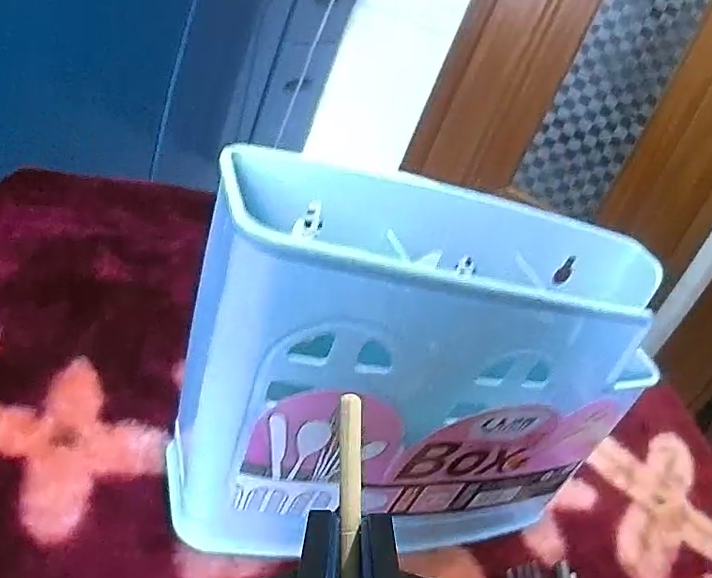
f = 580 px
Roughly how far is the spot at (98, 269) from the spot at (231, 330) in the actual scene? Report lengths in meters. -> 0.213m
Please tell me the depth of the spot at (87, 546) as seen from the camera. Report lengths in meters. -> 0.185m
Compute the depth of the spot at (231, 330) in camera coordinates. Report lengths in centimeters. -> 15.6cm
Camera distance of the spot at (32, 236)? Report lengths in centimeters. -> 33.4cm
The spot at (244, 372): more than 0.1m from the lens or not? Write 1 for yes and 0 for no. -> 1
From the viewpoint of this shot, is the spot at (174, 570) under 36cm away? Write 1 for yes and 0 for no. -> 1
